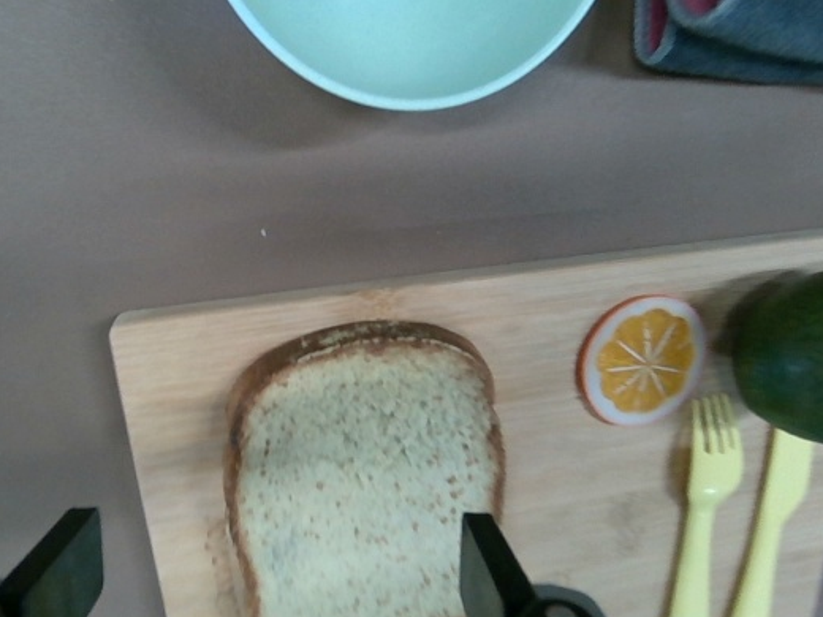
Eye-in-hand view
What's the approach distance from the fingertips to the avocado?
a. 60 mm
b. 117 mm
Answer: a.
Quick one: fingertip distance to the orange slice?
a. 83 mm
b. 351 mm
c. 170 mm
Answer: c.
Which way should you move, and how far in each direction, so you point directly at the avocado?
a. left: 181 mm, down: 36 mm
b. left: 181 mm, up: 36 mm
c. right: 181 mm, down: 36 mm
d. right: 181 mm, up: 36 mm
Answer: d.
